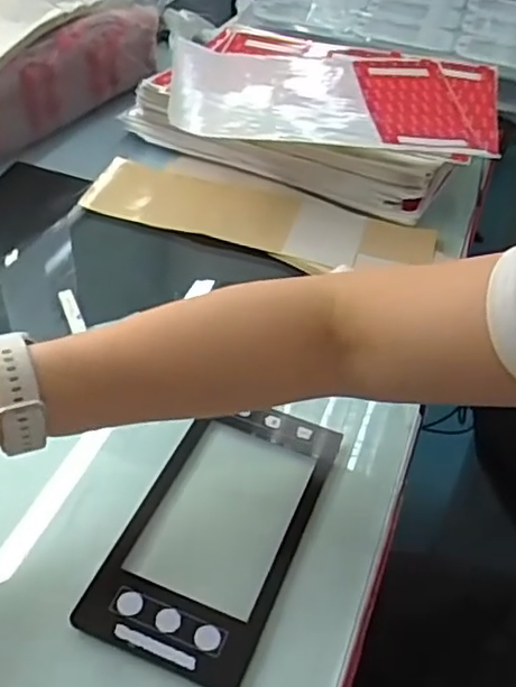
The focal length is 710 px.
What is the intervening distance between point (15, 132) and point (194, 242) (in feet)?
0.79

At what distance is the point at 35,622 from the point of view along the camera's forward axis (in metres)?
0.38

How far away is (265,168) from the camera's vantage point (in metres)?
0.74

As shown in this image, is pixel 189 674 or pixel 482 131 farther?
pixel 482 131

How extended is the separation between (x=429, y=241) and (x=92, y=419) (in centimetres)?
44.4

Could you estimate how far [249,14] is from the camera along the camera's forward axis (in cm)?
96.6

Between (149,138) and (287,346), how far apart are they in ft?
1.55

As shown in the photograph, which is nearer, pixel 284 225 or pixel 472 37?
pixel 284 225

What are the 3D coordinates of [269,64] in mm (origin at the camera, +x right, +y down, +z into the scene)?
(13, -317, 811)

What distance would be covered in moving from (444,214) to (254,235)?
0.782 feet

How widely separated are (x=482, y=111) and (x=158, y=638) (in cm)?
65.7

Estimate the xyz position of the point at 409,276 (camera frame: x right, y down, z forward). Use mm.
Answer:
(83, -37, 387)

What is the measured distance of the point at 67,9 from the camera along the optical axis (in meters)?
0.76

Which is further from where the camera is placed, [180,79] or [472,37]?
[472,37]

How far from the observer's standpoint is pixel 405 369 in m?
0.39

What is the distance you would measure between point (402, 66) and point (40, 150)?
432mm

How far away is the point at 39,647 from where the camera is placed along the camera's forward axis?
371 mm

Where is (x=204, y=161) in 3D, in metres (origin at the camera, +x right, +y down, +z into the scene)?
(-0.057, -0.195, 0.762)

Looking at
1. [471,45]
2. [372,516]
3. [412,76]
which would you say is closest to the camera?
[372,516]

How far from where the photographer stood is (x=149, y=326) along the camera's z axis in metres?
0.37

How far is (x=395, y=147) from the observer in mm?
687

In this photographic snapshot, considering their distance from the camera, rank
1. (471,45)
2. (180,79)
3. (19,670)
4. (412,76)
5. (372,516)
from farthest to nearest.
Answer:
(471,45), (412,76), (180,79), (372,516), (19,670)

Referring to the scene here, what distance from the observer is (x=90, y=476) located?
1.489ft
